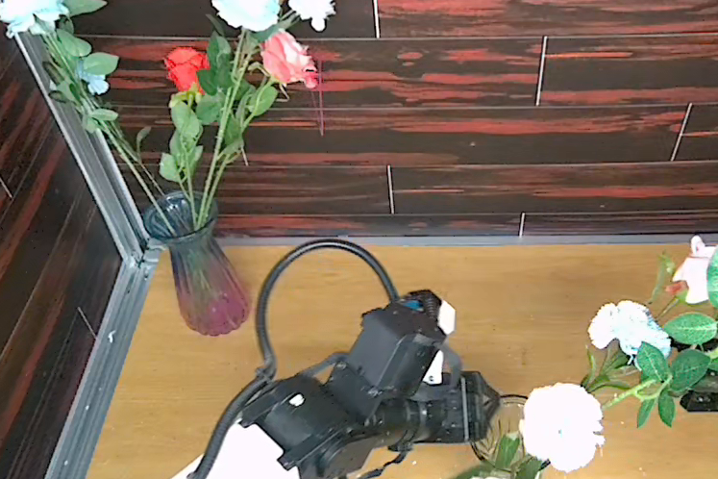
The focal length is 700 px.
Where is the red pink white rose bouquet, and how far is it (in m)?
(255, 50), 0.858 m
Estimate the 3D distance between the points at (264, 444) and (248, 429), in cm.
1.8
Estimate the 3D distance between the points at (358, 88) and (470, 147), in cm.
19.8
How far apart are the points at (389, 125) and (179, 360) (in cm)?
48.8
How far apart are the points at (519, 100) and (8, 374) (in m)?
0.781
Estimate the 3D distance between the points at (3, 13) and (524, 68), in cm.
64.3
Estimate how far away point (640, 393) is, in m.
0.651
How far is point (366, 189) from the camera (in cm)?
116.5
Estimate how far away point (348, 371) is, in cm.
56.4
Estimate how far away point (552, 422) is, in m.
0.622
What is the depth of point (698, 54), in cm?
97.6
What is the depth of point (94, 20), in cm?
87.4
